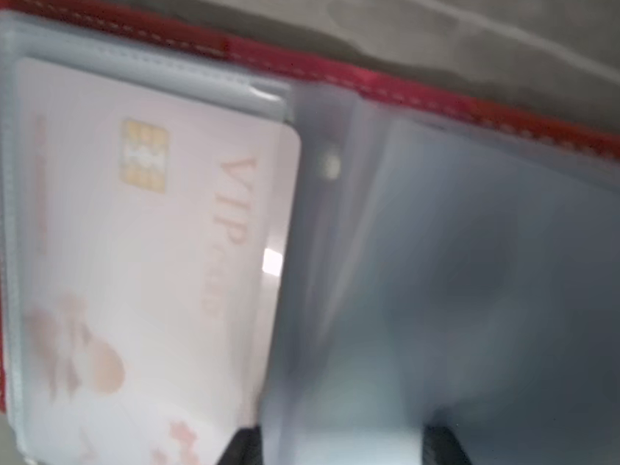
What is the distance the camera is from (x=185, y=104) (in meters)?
0.089

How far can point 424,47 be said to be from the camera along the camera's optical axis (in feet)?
0.252

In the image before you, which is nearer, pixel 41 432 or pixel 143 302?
pixel 143 302

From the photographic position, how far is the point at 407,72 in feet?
0.260

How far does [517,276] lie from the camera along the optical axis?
0.082 metres

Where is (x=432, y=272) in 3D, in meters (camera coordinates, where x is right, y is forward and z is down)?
(0.022, 0.086, 0.006)

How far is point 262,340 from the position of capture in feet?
0.333

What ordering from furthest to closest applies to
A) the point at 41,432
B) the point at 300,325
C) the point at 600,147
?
1. the point at 41,432
2. the point at 300,325
3. the point at 600,147

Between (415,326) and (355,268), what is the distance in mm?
15

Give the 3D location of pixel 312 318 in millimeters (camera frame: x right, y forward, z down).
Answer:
(1, 97, 15)

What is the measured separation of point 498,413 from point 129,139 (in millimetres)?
83

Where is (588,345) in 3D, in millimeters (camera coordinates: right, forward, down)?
(47, 83, 17)

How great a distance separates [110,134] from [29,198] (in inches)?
1.03

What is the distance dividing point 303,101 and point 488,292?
1.73 inches

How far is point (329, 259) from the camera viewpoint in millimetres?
91

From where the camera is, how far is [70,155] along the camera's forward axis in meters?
0.101

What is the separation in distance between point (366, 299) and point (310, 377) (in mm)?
20

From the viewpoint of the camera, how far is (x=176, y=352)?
4.30 inches

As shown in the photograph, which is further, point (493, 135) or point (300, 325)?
point (300, 325)

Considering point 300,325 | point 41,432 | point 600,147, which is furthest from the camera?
point 41,432

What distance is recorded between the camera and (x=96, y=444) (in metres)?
0.127

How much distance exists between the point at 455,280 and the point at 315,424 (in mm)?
42

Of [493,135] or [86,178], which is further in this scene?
[86,178]
